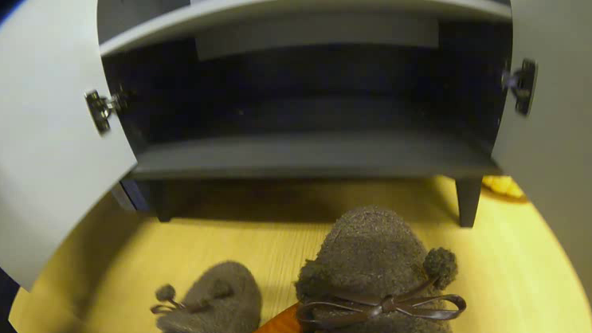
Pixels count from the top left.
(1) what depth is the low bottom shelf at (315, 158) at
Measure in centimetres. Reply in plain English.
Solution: The distance from the camera to the low bottom shelf at (315, 158) is 26.5 cm.
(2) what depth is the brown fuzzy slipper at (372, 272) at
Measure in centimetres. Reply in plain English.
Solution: The distance from the camera to the brown fuzzy slipper at (372, 272) is 12.0 cm.
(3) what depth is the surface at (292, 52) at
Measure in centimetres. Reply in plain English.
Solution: The distance from the camera to the surface at (292, 52) is 46.2 cm.
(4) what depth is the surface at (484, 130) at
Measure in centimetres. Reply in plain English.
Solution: The distance from the camera to the surface at (484, 130) is 24.1 cm.
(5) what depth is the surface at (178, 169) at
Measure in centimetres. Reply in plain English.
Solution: The distance from the camera to the surface at (178, 169) is 28.1 cm.
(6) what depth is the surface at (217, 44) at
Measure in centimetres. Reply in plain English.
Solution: The distance from the camera to the surface at (217, 44) is 46.6 cm.
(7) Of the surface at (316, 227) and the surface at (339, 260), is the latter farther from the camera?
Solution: no
